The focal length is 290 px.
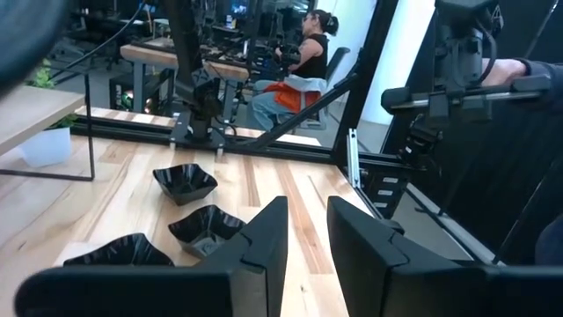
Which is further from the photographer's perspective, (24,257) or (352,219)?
(24,257)

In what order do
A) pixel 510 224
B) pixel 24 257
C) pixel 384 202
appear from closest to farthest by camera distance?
pixel 24 257 → pixel 384 202 → pixel 510 224

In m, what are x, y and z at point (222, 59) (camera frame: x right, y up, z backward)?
(-0.440, 0.736, -2.049)

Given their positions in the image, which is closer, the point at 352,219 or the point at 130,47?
the point at 352,219

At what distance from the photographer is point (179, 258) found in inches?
14.84

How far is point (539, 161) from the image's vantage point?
1860 mm

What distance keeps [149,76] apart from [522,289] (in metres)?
2.303

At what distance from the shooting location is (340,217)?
8.7 centimetres

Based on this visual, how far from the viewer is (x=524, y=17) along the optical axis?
1.974 metres

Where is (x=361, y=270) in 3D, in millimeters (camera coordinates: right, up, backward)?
(20, -28, -73)

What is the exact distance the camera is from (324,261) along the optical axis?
428 millimetres

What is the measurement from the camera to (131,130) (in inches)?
26.11

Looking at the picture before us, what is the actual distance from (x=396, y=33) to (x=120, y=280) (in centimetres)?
409.2

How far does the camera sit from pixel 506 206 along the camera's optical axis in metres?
2.033

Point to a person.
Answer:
(303,53)

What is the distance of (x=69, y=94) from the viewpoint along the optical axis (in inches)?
16.40

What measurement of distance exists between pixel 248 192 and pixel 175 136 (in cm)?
24.2

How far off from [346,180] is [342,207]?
2.070 feet
